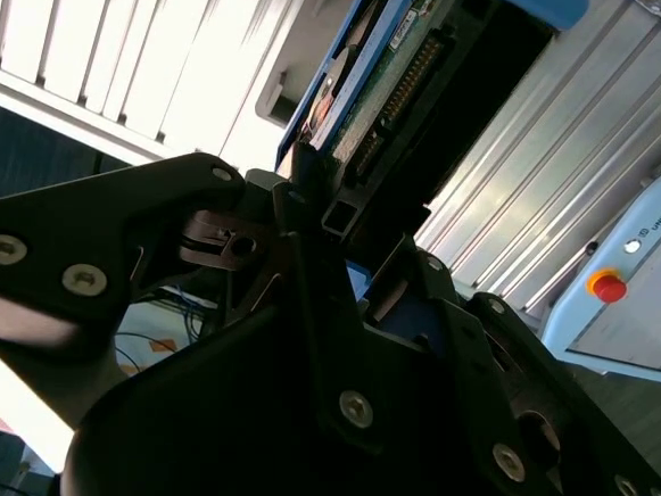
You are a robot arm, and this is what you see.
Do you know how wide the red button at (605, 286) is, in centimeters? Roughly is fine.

The red button at (605, 286) has a width of 3 centimeters.

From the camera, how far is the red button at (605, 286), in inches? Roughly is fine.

The red button at (605, 286) is at a depth of 19 inches.

